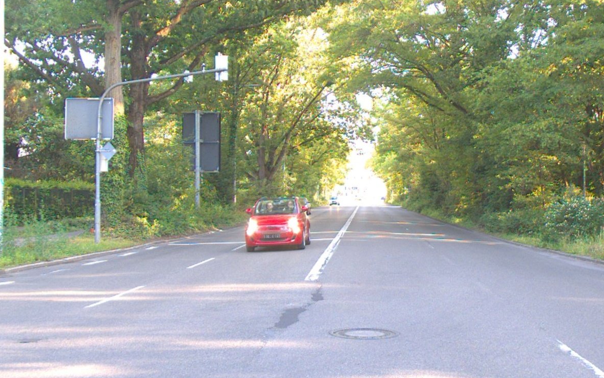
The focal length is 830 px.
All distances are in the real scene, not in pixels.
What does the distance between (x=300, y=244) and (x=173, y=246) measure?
4.95 m

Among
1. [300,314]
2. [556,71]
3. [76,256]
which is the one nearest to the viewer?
[300,314]

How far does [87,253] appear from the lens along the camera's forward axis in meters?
24.3

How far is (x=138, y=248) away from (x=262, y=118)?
41.1 meters

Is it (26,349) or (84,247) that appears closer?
(26,349)

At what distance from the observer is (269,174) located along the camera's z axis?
7104cm

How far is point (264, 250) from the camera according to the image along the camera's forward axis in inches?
962

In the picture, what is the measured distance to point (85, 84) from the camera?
34069 mm

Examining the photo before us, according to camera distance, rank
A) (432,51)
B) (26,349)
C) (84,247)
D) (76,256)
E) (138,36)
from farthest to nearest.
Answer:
(432,51) > (138,36) > (84,247) > (76,256) > (26,349)

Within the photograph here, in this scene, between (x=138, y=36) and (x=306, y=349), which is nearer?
(x=306, y=349)

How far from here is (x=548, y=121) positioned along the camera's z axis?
2893 centimetres

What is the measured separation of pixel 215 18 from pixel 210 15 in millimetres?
2207

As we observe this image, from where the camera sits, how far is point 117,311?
11.7 meters

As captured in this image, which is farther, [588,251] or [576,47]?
[576,47]

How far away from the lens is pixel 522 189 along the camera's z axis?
35637mm

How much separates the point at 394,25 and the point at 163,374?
116 feet

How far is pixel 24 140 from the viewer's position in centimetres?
6039

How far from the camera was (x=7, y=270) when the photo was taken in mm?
19841

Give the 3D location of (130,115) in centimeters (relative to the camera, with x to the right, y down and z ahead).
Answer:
(-690, -284, 3440)

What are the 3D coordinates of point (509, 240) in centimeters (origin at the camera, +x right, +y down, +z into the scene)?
(765, 181, 2990)

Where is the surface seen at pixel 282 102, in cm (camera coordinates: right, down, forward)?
(-165, -713, 7240)

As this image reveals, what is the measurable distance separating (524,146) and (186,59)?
17.3m

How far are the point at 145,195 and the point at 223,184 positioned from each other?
17.8 meters
